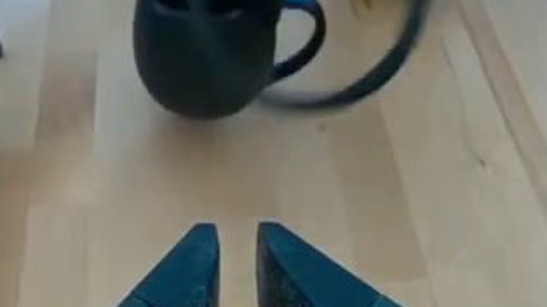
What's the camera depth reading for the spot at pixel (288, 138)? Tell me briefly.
Approximately 45.9 centimeters.
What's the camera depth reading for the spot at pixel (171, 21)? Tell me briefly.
Approximately 34.0 centimeters.
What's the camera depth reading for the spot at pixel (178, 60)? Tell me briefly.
Approximately 35.5 centimeters.
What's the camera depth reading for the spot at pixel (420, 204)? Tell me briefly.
Approximately 44.0 centimeters.
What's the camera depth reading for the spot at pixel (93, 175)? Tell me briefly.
Approximately 42.4 centimeters.
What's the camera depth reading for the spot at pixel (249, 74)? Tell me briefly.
Approximately 37.2 centimeters.
